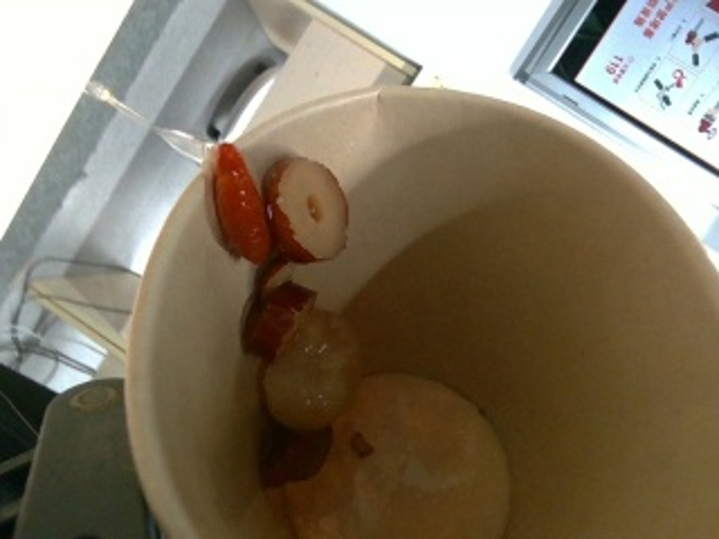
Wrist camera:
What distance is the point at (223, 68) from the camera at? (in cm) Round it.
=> About 173 centimeters.
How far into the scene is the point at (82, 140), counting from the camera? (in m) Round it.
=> About 1.32 meters.
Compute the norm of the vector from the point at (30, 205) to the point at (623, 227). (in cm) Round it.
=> About 155 centimeters.
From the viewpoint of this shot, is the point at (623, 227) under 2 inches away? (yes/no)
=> No.
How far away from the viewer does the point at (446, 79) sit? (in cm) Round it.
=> About 137 centimeters.
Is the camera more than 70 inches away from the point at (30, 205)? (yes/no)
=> No.
